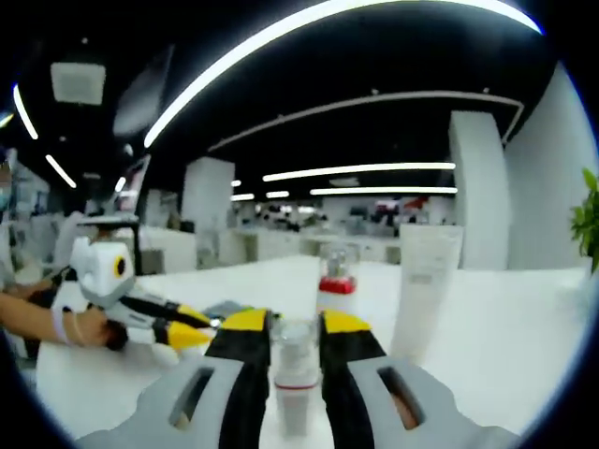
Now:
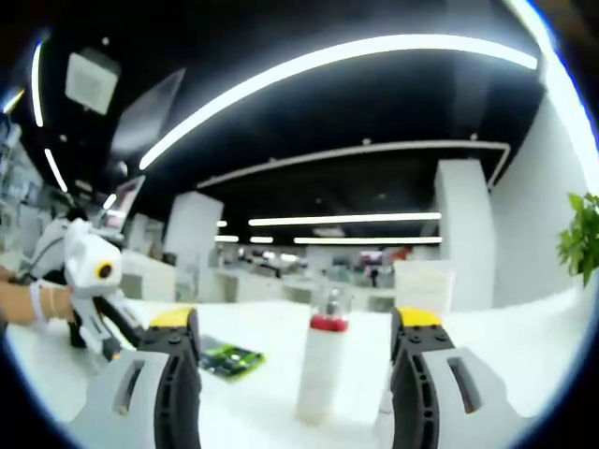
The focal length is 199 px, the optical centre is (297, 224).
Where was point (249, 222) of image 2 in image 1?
[263, 178]
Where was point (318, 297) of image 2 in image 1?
[328, 258]
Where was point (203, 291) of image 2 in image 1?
[224, 253]
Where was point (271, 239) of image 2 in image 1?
[287, 193]
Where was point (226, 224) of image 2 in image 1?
[240, 183]
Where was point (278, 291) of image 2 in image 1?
[297, 245]
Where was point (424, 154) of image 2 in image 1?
[435, 104]
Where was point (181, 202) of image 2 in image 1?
[192, 169]
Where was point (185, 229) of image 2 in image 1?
[200, 195]
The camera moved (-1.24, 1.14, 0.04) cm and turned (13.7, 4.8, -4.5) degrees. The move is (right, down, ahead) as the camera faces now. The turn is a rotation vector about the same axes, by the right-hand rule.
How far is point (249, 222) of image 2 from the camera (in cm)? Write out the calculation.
Match in image 1: (263, 178)
Lens distortion: small
With the camera's turn undone = (263, 178) rotated by (-13.7, -4.8, 4.5) degrees = (249, 223)
Parallax in y = 223 − 222 = 1 px, too small to triangulate
Depth by eye ≈ 549.1 cm
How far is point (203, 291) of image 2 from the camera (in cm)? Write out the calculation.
Match in image 1: (224, 253)
Lens distortion: too large to triangulate
Depth by eye ≈ 302.0 cm
